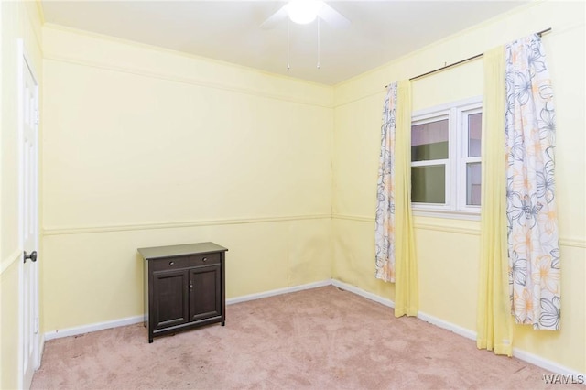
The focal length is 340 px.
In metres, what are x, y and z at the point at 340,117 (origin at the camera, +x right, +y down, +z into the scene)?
(0.60, -0.99, 4.40)

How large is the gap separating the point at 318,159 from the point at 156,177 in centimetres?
200

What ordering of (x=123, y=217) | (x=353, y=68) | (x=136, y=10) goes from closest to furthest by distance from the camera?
(x=136, y=10) < (x=123, y=217) < (x=353, y=68)

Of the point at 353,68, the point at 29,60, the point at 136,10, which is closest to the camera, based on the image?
the point at 29,60

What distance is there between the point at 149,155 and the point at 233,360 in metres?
2.00

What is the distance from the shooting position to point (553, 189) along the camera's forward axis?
2.33 meters

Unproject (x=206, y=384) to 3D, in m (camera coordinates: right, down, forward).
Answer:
(-0.57, 1.23, 2.24)

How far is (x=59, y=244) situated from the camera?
2.92m

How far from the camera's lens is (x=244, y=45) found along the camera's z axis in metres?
3.23

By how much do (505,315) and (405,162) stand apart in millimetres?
1522

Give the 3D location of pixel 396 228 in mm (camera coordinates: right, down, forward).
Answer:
(1024, 332, 3410)

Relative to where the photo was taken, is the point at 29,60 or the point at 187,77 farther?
the point at 187,77

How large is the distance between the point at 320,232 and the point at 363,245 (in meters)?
0.62

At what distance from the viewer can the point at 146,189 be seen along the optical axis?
10.7 ft

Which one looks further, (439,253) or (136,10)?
(439,253)

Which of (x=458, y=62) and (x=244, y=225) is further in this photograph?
(x=244, y=225)

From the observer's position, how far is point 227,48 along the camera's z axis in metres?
3.32

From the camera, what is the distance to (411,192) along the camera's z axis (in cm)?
348

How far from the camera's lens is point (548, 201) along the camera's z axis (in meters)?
2.34

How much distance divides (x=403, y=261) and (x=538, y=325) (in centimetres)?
121

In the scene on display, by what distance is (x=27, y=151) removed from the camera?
7.09ft

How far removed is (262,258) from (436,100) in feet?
8.10

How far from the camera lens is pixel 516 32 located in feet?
8.53
